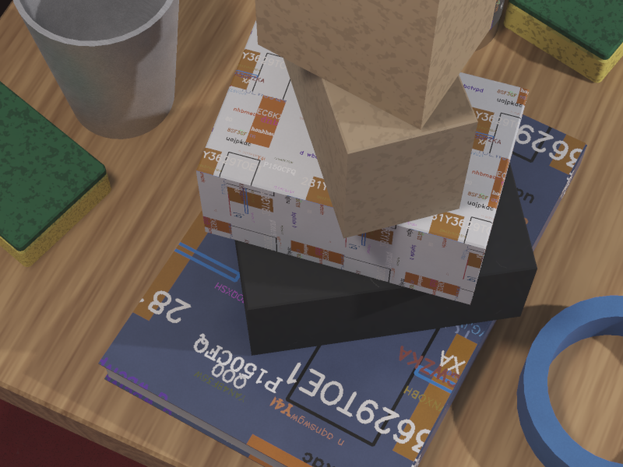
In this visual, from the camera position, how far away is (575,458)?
62.3 cm

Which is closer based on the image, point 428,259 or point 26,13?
point 428,259

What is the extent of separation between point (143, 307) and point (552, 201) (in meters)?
0.22

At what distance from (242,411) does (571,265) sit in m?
0.19

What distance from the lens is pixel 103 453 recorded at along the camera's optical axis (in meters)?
1.30

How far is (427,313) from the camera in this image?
24.98 inches

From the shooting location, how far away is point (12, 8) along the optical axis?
770mm

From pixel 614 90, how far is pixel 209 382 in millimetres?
287

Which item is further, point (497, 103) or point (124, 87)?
point (124, 87)

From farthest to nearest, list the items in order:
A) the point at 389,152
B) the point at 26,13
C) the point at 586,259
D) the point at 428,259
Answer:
1. the point at 586,259
2. the point at 26,13
3. the point at 428,259
4. the point at 389,152

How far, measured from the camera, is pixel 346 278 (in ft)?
1.98

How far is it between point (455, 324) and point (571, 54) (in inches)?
7.28

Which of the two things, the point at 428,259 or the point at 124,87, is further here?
the point at 124,87

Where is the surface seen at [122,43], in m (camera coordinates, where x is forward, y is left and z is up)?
(0.633, 0.090, 0.091)

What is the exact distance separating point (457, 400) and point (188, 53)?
0.25 m

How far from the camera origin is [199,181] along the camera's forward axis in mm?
571

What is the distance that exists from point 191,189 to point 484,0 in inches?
10.95

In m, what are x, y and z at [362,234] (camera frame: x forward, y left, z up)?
(0.568, -0.022, -0.001)

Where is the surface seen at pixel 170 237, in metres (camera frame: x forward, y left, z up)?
(0.702, 0.075, -0.002)

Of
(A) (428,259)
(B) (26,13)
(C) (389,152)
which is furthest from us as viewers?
(B) (26,13)

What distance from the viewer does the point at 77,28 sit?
0.72 m

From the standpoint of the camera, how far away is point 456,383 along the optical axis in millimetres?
643

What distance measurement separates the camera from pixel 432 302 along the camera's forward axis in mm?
623
